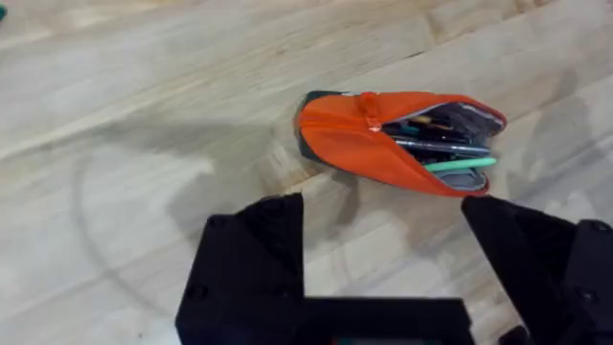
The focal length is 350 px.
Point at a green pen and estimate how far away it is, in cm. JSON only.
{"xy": [462, 166], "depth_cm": 40.9}
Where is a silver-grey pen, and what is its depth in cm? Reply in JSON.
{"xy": [442, 148], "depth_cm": 40.0}
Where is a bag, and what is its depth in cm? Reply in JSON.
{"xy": [350, 144], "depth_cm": 34.7}
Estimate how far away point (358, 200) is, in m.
0.428
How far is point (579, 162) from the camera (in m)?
0.529
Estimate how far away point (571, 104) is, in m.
0.522
